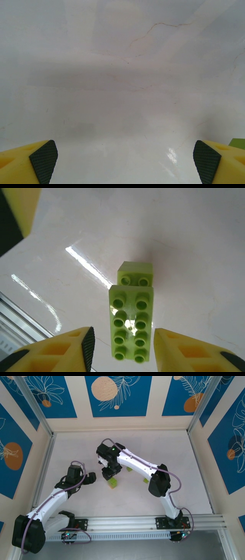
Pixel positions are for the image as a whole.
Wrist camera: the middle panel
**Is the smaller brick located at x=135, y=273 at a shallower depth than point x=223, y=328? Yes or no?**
Yes.

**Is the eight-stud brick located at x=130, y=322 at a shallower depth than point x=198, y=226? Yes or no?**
Yes.

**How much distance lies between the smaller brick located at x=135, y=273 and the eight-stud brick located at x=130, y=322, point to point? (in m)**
0.043 m.

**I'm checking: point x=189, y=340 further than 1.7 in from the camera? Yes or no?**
Yes.

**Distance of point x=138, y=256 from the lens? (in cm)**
20.2 cm.

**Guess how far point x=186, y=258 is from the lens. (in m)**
0.192 m.

